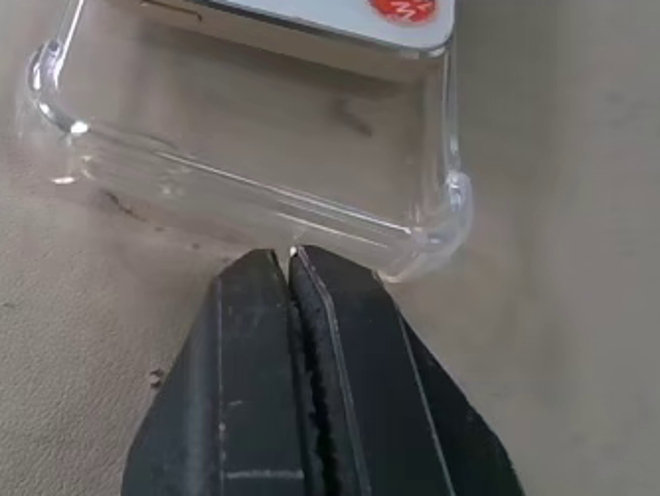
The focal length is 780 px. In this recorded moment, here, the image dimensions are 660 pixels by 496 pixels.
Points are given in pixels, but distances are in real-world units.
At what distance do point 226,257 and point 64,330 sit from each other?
0.02 m

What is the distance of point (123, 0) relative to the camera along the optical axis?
4.18 inches

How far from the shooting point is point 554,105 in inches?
4.98

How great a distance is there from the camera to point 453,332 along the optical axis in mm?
102

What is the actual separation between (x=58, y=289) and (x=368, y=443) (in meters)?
0.05

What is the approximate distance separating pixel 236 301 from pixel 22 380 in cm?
2.6

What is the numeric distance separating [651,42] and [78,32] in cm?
9.7

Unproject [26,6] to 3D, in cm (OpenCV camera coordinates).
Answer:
(-4.5, -3.6, 11.1)

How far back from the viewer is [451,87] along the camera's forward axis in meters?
0.12

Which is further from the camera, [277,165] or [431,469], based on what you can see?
[277,165]

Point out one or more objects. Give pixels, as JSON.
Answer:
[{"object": "clear plastic phone case", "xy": [242, 178]}]

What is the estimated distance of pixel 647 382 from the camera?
10.4cm

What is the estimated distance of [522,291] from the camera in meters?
0.11

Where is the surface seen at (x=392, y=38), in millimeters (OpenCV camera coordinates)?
(8, -29, 108)

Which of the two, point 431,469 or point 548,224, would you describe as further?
point 548,224

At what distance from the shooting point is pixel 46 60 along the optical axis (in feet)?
0.35

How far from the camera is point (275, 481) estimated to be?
0.06 meters

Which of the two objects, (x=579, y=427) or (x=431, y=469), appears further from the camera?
(x=579, y=427)
